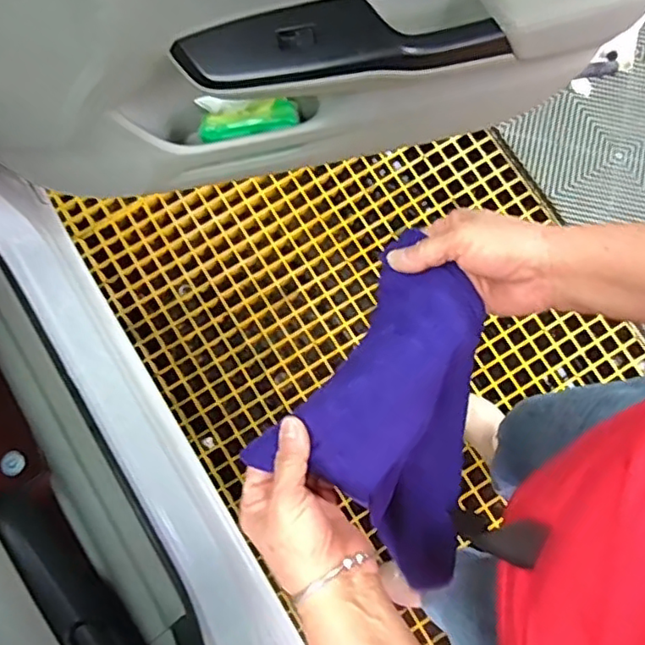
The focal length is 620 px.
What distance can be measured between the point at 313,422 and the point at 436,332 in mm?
102

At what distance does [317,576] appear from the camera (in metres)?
0.359

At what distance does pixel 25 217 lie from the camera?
1063 mm

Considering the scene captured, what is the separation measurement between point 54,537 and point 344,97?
0.745 metres

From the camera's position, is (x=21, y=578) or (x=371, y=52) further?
(x=21, y=578)

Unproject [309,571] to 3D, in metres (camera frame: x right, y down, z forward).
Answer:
(-0.008, 0.148, 0.360)

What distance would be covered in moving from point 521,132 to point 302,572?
51.30 inches

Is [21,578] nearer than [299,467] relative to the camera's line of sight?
No

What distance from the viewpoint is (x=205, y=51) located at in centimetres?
71.8

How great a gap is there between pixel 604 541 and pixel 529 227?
19.5 cm

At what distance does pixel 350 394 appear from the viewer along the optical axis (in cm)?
40.9

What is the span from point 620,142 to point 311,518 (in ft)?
4.479

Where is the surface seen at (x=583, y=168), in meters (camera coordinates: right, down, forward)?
(0.597, -0.352, 1.404)

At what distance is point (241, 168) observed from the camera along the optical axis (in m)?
0.934

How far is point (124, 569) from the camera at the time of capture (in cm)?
90.2

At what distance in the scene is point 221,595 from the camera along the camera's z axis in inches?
34.61

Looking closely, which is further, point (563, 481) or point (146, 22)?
point (146, 22)

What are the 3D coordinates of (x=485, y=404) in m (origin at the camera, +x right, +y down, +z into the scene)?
(0.339, 0.170, 1.264)

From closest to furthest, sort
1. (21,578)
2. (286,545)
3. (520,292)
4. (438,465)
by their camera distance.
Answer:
1. (286,545)
2. (520,292)
3. (438,465)
4. (21,578)

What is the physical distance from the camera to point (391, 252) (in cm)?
43.8

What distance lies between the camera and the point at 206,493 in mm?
982

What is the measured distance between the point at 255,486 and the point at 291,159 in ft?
2.056

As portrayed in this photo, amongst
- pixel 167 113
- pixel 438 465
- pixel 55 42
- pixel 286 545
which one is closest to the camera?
pixel 286 545
